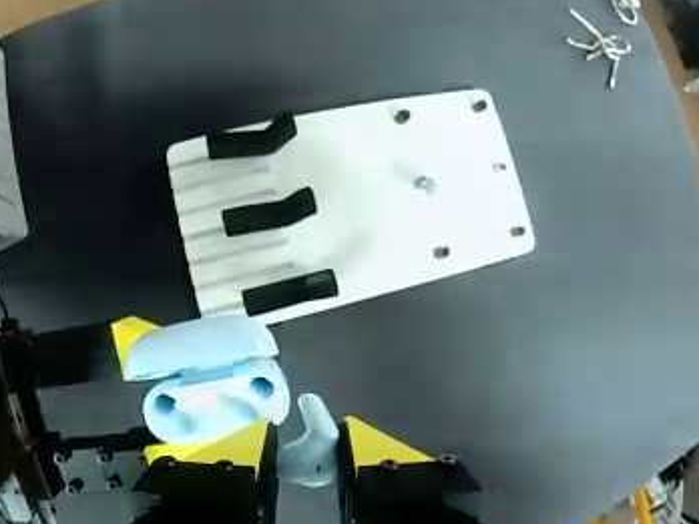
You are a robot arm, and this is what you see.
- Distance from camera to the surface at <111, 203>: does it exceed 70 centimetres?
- no
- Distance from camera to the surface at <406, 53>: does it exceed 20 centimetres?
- yes
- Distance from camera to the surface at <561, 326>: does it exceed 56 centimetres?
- no
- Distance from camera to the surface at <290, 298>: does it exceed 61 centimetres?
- no
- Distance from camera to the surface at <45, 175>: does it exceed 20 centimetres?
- yes
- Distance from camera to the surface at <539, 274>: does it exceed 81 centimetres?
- no
